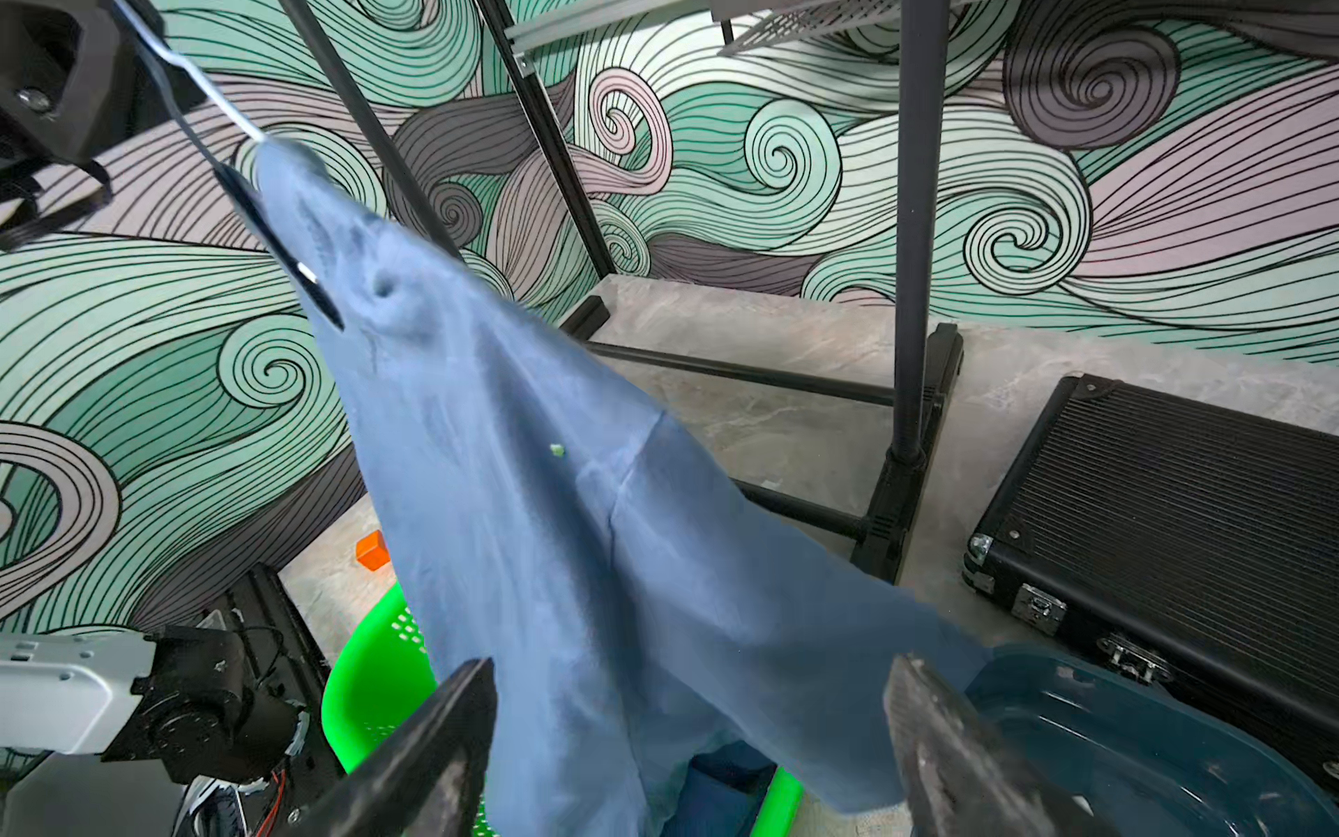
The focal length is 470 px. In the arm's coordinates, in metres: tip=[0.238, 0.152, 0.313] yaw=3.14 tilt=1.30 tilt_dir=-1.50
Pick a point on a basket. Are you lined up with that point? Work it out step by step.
Basket: at (383, 681)
Going straight down, the gripper lands: below the picture
Gap right in the picture ≈ -0.338 m
Gap up in the picture ≈ 0.117 m
Picture right, in the arm's axes = (cos(yaw), sin(yaw)) = (cos(3.14), sin(3.14)) = (-1.000, 0.002)
Picture up, in the arm's axes = (-sin(yaw), cos(yaw)) = (-0.002, -1.000)
Move = gap right × picture right + gap up × picture up = -0.338 × (-1.000, 0.002) + 0.117 × (-0.002, -1.000) = (0.338, -0.118) m
Goal = tip + move = (0.238, 0.152) + (0.338, -0.118) = (0.576, 0.034) m
Distance to move = √(0.338² + (-0.118)²) = 0.358 m
Lined up (within 0.02 m)? 0.358 ≥ 0.02, so no
